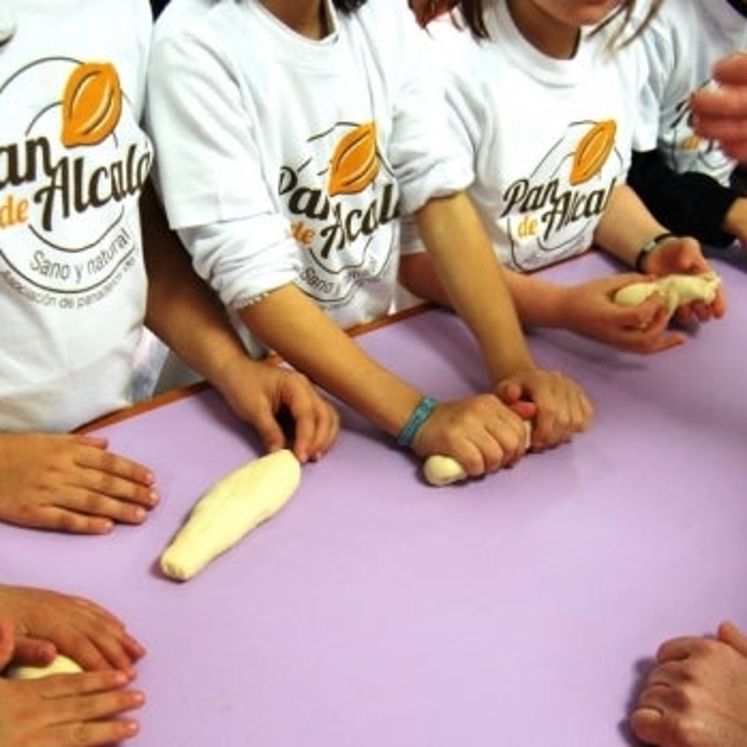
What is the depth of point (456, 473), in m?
0.723
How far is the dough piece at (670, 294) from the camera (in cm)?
91.8
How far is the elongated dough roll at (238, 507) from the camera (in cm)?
66.4
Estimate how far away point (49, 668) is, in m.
0.552
